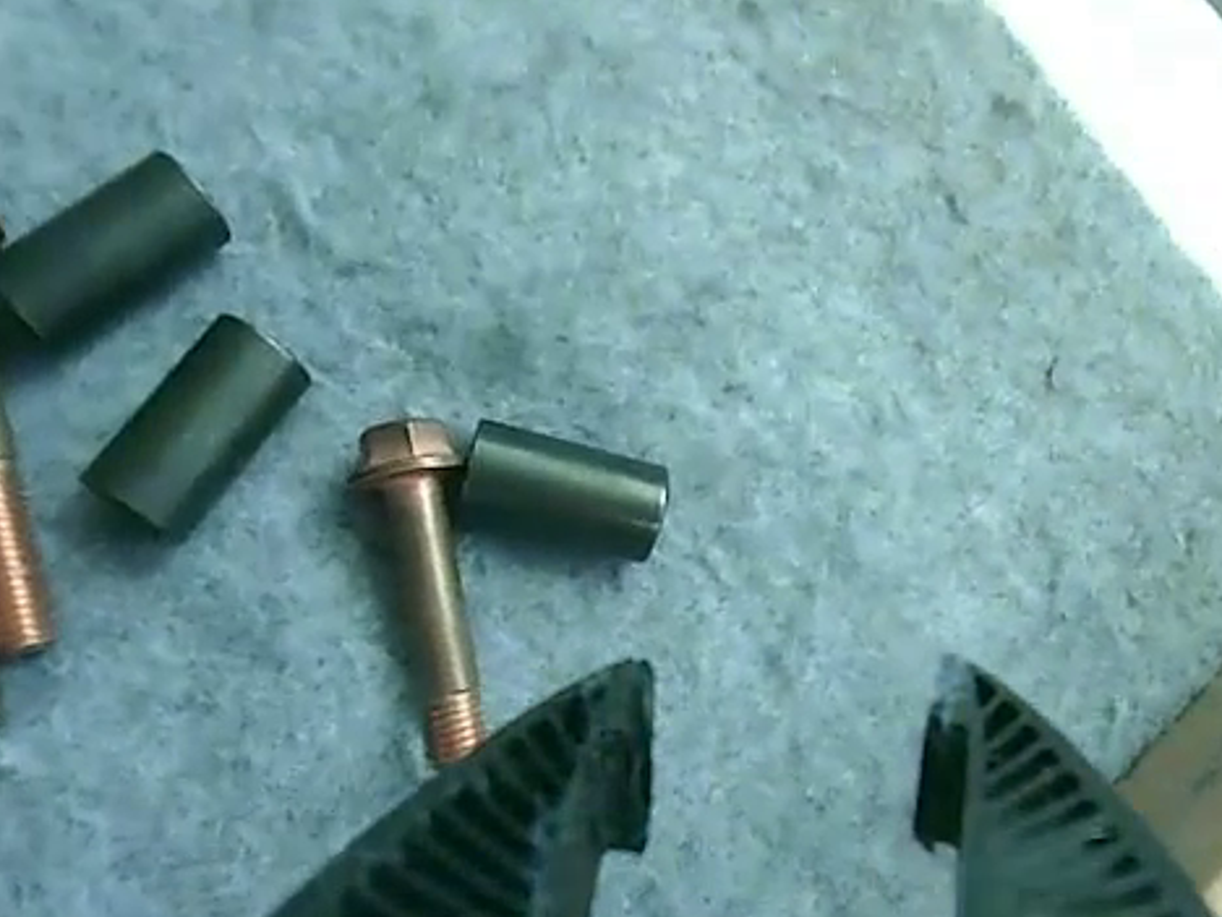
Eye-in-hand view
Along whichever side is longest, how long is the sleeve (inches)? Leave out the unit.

1.3

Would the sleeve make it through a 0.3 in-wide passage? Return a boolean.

false

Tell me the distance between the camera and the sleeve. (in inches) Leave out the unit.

7.9

